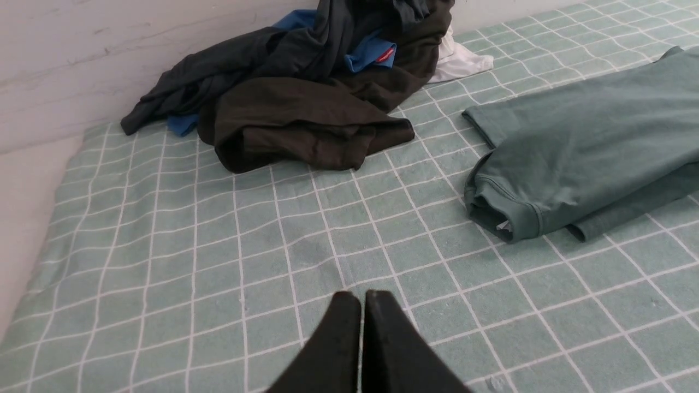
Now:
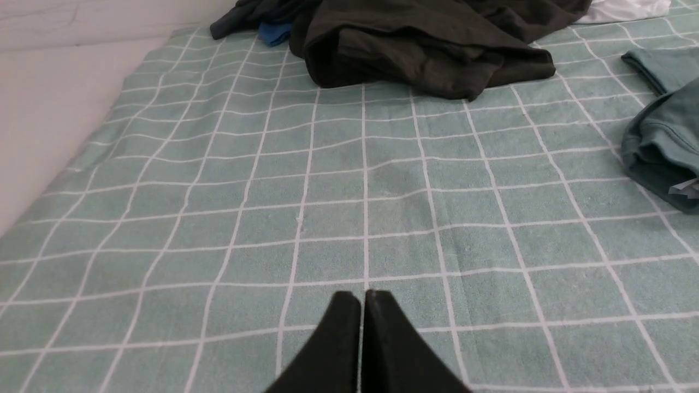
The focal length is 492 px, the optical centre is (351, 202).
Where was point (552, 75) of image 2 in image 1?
[413, 138]
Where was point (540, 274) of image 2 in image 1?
[418, 309]
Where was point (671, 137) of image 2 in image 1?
[493, 187]
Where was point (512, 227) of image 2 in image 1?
[397, 275]
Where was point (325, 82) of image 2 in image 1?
[237, 168]
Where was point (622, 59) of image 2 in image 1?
[462, 115]
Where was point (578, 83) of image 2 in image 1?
[432, 142]
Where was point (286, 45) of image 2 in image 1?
[195, 133]
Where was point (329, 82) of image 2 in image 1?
[241, 168]
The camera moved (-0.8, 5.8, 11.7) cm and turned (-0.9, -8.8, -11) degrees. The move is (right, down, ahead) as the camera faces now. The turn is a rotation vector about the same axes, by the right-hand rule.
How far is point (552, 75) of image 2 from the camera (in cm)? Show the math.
In image 1: (413, 138)
Lens distortion: small
With the camera's turn undone = (413, 138) rotated by (0.9, 8.8, 11) degrees = (504, 149)
Disparity in y = 149 − 75 = 74 px
Pixels from centre = 149 − 202 = -53 px
Depth = (focal length × move down − pixels from centre × move ahead) / disparity = (492 × 5.8 − (-53) × 11.7) / 74 = (2853.6 − (-620.1)) / 74 = 3473.7 / 74 = 46.9 cm
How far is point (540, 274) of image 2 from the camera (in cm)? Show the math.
In image 1: (418, 309)
Lens distortion: small
With the camera's turn undone = (418, 309) rotated by (0.9, 8.8, 11) degrees = (475, 323)
Disparity in x = 475 − 540 = -65 px
Pixels from centre = 475 − 351 = 124 px
Depth = (focal length × move right − pixels from centre × move ahead) / disparity = (492 × (-0.8) − 124 × 11.7) / (-65) = (-393.6 − 1450.8) / (-65) = -1844.4 / (-65) = 28.4 cm
